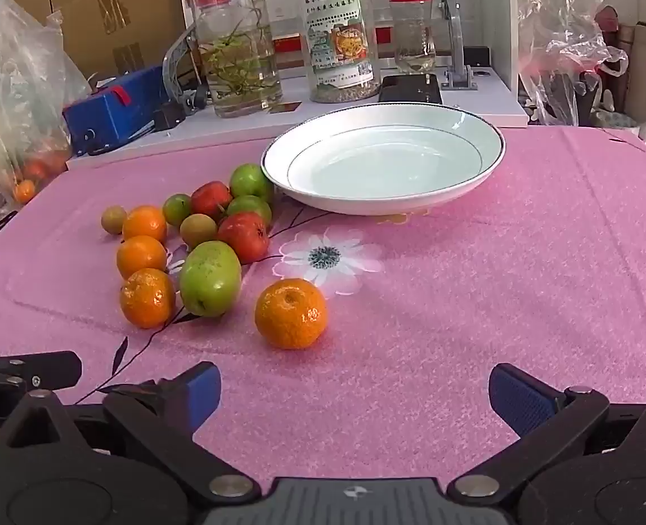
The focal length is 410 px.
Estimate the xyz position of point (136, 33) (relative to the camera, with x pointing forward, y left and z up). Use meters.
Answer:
(0.680, 0.377, 0.447)

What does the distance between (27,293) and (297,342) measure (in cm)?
27.2

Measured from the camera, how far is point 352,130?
408 millimetres

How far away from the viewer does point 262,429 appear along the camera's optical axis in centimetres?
18.2

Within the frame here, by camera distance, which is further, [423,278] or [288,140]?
[288,140]

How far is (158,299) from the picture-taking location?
0.235 meters

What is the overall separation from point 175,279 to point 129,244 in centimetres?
4.1

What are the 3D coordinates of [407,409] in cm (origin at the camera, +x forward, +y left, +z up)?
(17.8, -3.7, -6.6)

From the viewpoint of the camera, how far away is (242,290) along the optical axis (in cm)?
26.2

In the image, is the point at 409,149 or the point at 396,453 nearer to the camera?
the point at 396,453

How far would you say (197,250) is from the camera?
0.248 metres

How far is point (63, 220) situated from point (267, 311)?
338 millimetres

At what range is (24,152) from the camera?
486 mm

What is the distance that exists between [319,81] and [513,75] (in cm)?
26.2

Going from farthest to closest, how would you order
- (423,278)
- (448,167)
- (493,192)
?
(448,167), (493,192), (423,278)

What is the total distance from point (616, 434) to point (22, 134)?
26.82 inches

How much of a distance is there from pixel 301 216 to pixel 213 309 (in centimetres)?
11.7

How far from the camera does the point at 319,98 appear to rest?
1.625 ft

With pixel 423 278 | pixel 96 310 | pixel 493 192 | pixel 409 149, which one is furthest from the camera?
pixel 409 149

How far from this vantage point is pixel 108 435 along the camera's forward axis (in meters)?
0.076

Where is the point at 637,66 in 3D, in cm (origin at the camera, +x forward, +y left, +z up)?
(50.2, -52.4, 33.5)

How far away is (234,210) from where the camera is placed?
0.974 feet

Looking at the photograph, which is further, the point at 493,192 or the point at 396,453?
the point at 493,192
